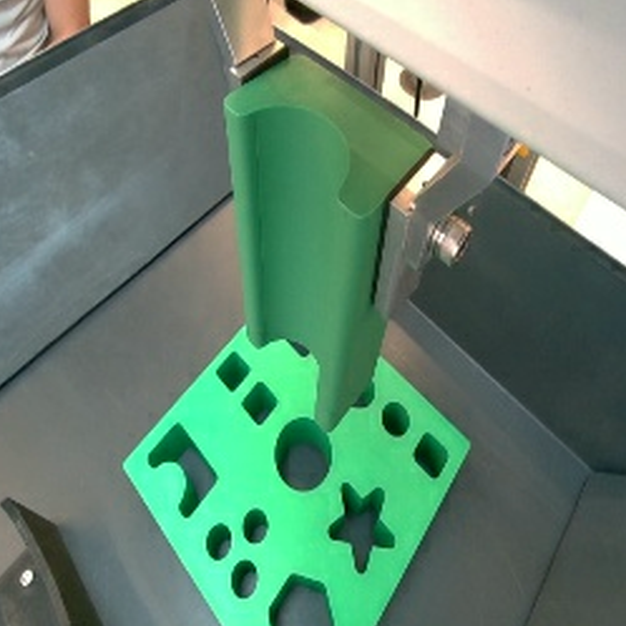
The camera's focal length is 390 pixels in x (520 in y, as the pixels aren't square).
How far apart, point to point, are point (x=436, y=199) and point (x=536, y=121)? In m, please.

0.041 meters

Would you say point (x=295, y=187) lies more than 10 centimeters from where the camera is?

yep

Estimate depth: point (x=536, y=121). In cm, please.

6.8 centimeters

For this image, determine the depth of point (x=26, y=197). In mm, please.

451 millimeters

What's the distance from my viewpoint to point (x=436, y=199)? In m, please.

0.109 meters

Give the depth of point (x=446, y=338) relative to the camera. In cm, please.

48.1 centimeters

